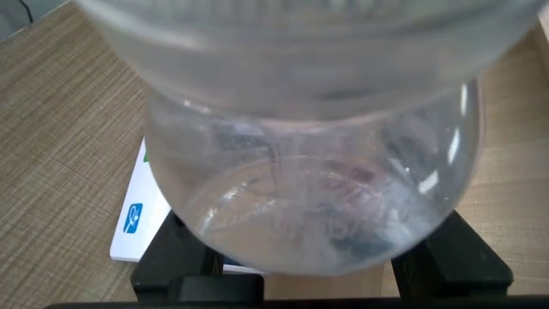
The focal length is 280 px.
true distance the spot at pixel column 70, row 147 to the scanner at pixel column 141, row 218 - 0.06 m.
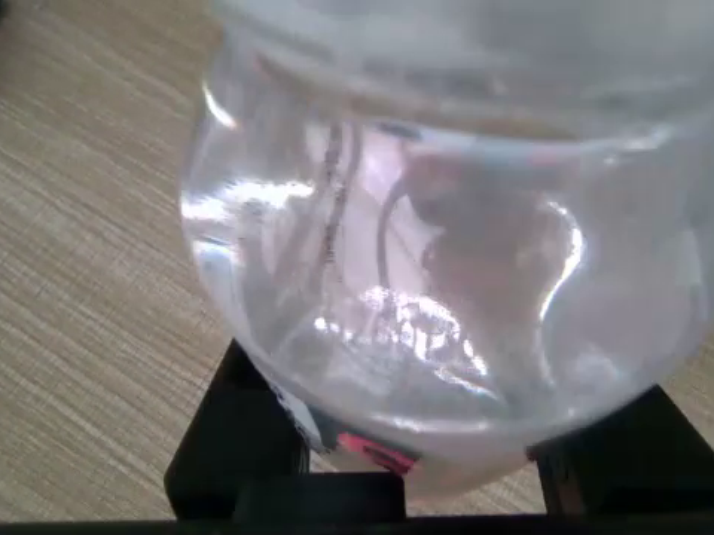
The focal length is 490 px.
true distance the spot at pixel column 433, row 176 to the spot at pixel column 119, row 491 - 0.17 m.
